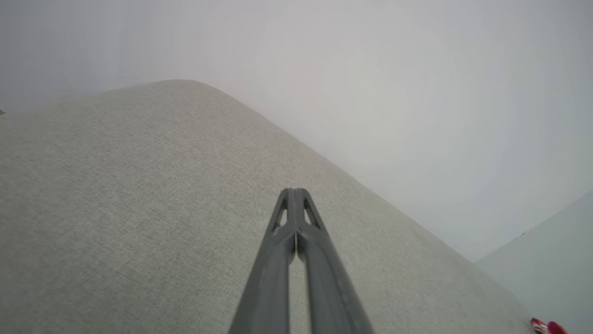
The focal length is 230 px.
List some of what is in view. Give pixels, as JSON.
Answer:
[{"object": "garment", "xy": [547, 327]}]

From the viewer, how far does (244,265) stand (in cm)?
20.8

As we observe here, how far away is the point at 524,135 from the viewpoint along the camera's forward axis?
1.887ft

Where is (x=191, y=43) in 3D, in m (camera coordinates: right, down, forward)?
(-0.283, -0.355, 0.597)

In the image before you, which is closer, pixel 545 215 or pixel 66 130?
pixel 66 130

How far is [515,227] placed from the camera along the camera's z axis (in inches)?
27.55

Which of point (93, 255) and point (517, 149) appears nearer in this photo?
point (93, 255)

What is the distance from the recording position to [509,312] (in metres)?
0.43

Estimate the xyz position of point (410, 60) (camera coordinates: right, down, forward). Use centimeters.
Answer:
(27.2, -27.8, 53.7)

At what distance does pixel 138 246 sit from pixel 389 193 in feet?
2.23

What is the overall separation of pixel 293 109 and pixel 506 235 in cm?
79.8

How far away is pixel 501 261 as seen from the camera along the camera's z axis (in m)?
0.80

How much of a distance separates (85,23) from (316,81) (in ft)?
2.21

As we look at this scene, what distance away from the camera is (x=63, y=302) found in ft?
0.44

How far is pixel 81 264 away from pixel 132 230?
0.04 meters

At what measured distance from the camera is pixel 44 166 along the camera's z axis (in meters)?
0.18

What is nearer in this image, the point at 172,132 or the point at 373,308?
the point at 373,308

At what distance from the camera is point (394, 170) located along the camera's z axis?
0.68 meters
